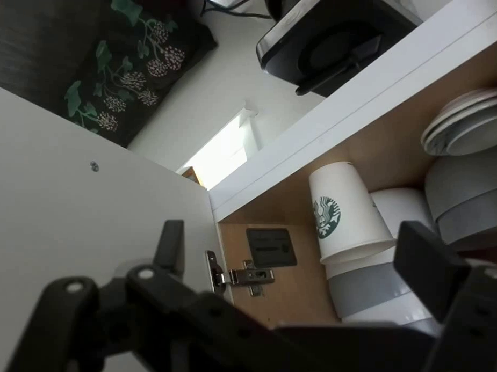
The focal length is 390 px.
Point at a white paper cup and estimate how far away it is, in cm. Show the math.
Position in the image: (354, 235)
Endpoints: (314, 215), (375, 207)
Apparent size = sqrt((375 - 314)**2 + (215 - 207)**2) = 62 px
True size ~ 6.0 cm
Depth = focal length * true size / apparent size = 390 * 6.0 / 62 = 37.7 cm
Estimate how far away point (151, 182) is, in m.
0.419
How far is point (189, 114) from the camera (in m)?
1.291
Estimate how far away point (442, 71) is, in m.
0.306
